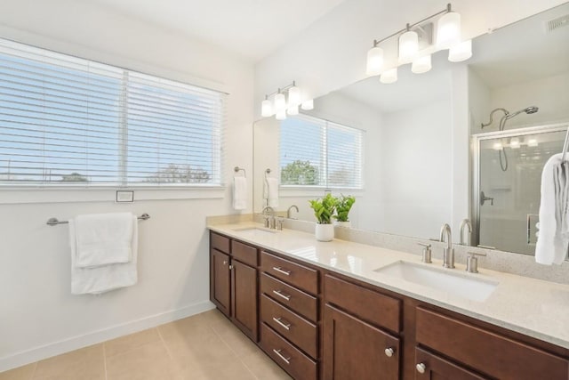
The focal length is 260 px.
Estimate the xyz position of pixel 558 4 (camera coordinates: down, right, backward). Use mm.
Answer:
(-804, 1187, -1144)

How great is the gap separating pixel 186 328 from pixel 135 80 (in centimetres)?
221

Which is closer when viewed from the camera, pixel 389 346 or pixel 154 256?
pixel 389 346

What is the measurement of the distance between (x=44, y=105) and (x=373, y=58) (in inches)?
91.5

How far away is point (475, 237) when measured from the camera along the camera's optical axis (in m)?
1.39

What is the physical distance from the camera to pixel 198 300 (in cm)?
263

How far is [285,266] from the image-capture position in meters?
1.67

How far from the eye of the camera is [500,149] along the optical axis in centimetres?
132

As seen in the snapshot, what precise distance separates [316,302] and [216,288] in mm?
1416

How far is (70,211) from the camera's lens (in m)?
2.00

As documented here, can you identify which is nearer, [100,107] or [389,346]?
[389,346]

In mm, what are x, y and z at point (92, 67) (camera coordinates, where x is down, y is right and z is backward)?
(-965, -1514, -2078)

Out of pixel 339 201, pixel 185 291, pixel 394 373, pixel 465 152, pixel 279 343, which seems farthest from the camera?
pixel 185 291

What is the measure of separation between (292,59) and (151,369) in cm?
274

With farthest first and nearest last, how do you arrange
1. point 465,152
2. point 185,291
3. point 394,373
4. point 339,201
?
point 185,291 > point 339,201 > point 465,152 > point 394,373

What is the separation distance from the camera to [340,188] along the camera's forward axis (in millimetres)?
2184

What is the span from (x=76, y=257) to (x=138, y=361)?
0.88m

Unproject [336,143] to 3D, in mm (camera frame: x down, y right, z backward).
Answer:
(-397, 446, -2268)

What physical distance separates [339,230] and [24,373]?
2.37 metres

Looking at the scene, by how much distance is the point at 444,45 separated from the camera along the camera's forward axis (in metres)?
1.42

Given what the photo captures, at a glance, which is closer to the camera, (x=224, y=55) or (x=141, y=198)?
(x=141, y=198)

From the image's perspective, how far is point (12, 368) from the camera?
1798 mm

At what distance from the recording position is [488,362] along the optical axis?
2.77 feet
